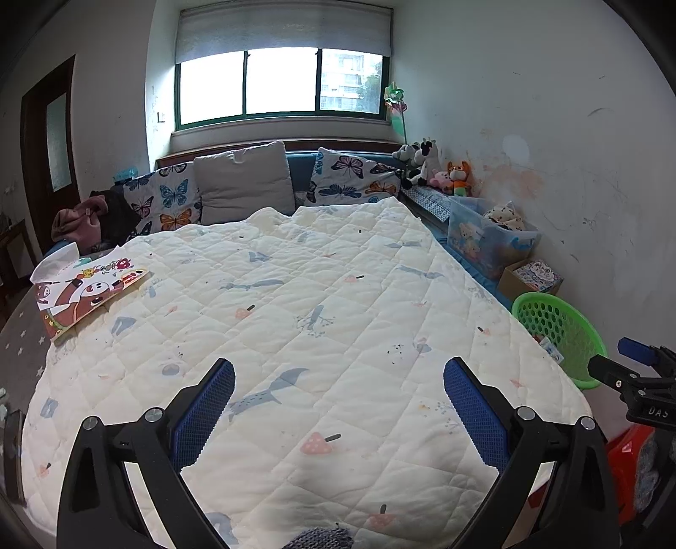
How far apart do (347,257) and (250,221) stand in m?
0.285

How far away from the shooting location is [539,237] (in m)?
0.921

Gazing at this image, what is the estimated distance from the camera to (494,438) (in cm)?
6.0

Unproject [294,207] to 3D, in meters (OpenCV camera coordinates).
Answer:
(-0.270, -0.513, 1.601)

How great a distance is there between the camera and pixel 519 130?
868 mm

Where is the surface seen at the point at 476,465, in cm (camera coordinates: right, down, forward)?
(13.2, 16.8, 17.5)

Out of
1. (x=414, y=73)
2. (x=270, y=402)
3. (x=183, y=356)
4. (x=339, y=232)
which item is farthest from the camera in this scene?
(x=414, y=73)

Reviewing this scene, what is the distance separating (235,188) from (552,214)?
5.616 ft

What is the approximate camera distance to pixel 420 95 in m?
1.560

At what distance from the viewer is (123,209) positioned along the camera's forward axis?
3.992 feet

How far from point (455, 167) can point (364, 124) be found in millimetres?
1175

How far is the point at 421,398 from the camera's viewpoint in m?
0.245

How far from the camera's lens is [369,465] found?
18.7cm

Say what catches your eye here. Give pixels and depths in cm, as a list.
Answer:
- quilt (295, 295): 37.9 cm
- grey cushion (245, 181): 141.5 cm
- basket (557, 333): 45.7 cm

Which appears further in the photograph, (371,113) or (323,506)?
(371,113)

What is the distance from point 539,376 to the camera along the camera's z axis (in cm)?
25.3

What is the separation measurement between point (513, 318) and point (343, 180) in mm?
1416

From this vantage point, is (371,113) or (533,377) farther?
(371,113)
